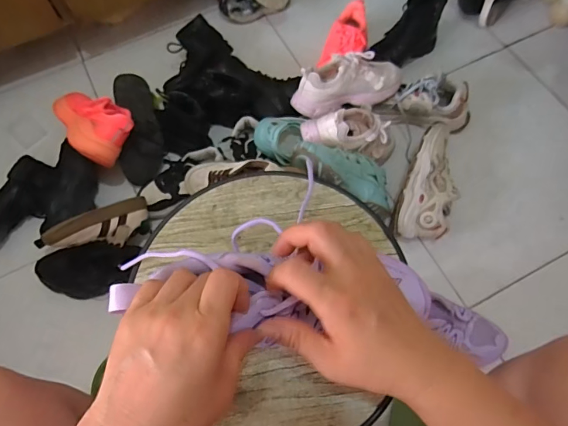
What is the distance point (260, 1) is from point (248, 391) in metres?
0.944

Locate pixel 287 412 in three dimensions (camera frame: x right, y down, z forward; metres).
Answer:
(0.003, 0.176, 0.363)

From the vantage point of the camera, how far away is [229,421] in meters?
0.361

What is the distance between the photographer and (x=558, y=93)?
0.962 m

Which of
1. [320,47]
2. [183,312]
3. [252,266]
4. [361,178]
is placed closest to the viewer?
[183,312]

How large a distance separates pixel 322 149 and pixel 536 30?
726 mm

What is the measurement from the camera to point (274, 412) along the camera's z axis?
0.364 m

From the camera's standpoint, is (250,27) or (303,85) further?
(250,27)

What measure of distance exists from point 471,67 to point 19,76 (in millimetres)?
1124

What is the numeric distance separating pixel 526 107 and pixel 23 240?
3.818 feet

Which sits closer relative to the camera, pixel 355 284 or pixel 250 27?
pixel 355 284

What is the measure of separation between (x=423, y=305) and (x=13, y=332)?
78.6 cm

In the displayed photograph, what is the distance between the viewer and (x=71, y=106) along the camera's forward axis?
0.837 metres

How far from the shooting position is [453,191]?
0.802 metres

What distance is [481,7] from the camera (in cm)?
103.0

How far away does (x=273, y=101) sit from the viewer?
0.895 m

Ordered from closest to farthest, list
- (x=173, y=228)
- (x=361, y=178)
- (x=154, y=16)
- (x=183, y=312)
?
1. (x=183, y=312)
2. (x=173, y=228)
3. (x=361, y=178)
4. (x=154, y=16)

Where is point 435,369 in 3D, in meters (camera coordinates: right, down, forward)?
(0.099, 0.102, 0.268)

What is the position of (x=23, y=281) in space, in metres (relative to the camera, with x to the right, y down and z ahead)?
(-0.518, 0.135, 0.816)

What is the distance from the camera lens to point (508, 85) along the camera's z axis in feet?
3.211

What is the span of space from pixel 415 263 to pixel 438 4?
58.1cm

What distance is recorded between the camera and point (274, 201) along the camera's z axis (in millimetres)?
442

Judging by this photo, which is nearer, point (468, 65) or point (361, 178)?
point (361, 178)
